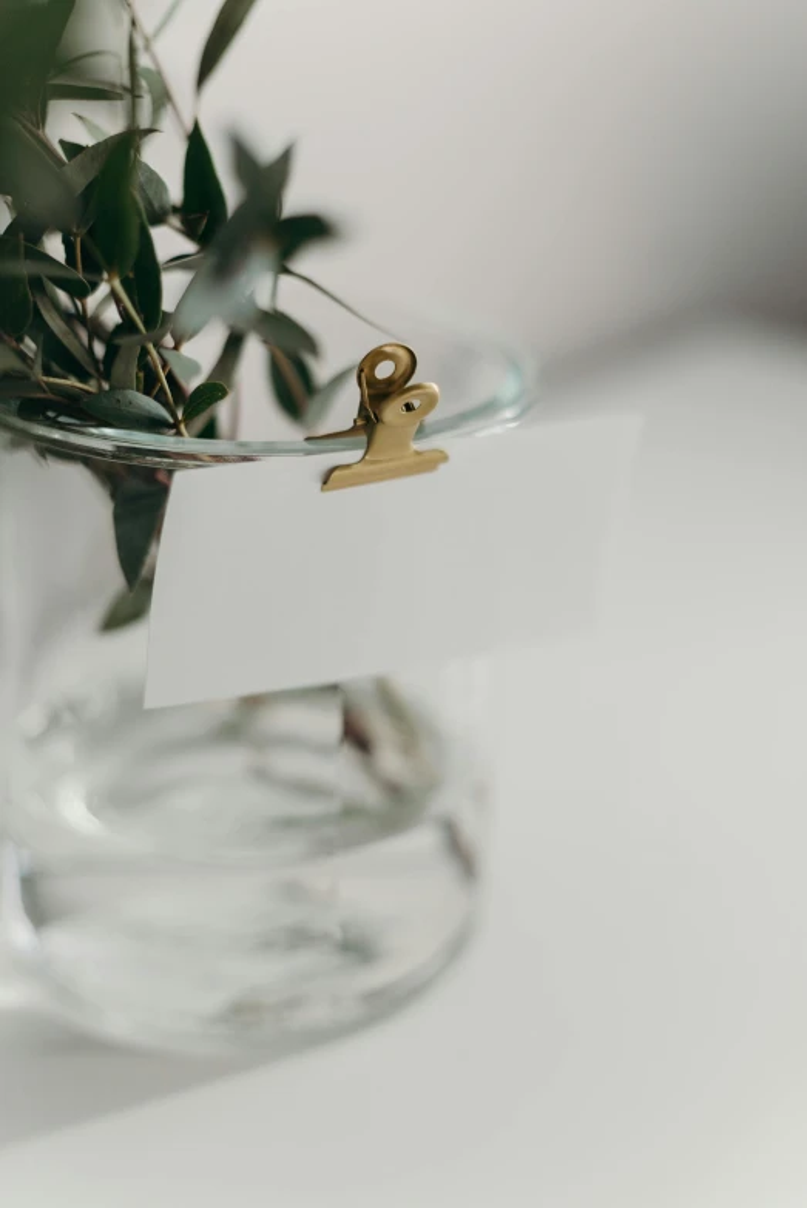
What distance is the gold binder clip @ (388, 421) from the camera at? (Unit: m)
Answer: 0.37 m
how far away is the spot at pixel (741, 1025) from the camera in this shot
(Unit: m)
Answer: 0.44 m
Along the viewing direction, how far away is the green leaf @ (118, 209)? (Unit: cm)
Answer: 37 cm
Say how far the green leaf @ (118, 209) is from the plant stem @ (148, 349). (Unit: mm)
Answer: 28 mm
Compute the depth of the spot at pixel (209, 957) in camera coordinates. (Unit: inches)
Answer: 16 in
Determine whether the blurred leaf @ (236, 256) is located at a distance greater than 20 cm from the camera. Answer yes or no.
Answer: Yes
